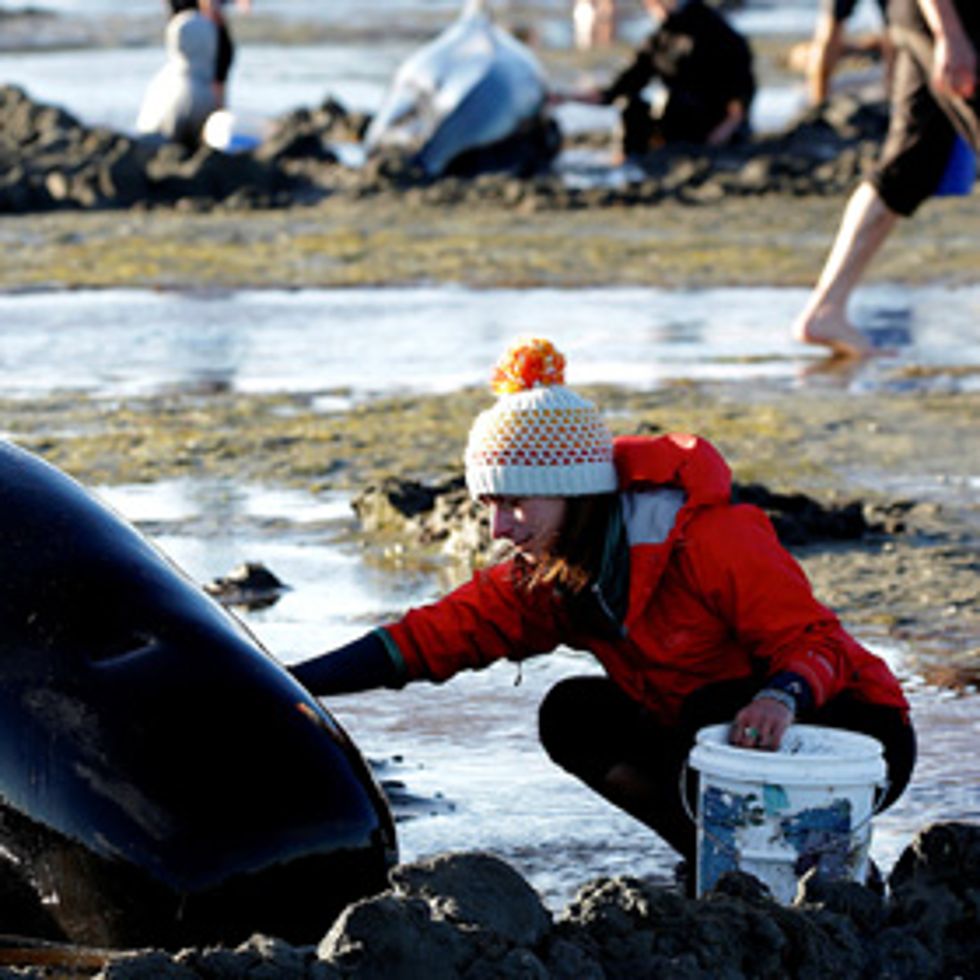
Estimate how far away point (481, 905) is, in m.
10.172
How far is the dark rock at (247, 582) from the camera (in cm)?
1781.2
